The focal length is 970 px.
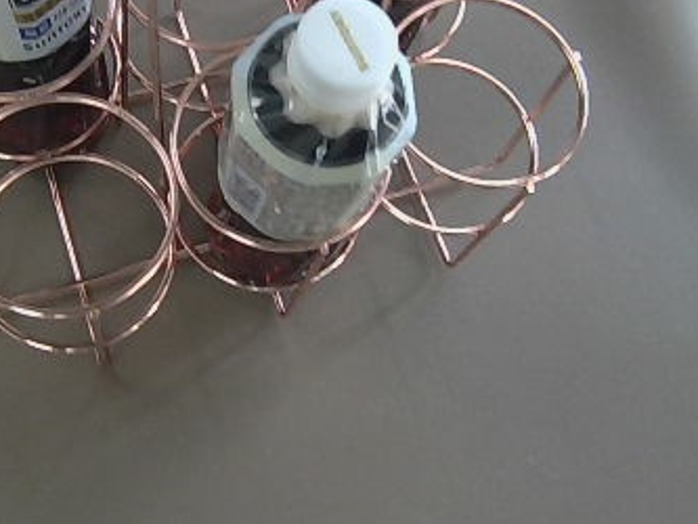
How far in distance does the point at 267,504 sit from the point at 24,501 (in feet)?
0.349

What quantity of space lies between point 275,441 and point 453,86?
210 millimetres

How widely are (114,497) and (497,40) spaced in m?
0.310

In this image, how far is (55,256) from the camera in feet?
1.491

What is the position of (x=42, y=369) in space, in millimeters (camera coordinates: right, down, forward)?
(-139, 49, 439)

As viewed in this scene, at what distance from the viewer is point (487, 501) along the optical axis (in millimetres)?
463

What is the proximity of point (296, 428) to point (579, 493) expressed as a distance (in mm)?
135

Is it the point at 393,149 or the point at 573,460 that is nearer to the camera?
the point at 393,149

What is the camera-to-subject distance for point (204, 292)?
0.464 m

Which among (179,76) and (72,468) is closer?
(72,468)

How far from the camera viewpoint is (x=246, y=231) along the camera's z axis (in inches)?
14.98

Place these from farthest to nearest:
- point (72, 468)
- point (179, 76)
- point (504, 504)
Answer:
point (179, 76), point (504, 504), point (72, 468)

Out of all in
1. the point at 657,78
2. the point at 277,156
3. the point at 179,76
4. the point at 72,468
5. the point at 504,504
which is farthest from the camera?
the point at 657,78

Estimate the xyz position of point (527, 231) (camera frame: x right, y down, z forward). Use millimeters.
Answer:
(90, -16, 508)

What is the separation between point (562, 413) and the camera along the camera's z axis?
1.584 ft

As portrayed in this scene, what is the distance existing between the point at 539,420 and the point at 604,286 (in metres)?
0.079

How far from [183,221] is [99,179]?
0.153ft

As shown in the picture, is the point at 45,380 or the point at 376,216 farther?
the point at 376,216

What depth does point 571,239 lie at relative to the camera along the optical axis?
1.675ft

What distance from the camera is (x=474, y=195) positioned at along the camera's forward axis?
50.8 cm

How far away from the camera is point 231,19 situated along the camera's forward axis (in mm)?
511

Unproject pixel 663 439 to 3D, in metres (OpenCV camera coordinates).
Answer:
(0.149, 0.084, 0.489)

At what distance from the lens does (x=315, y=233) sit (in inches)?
14.37
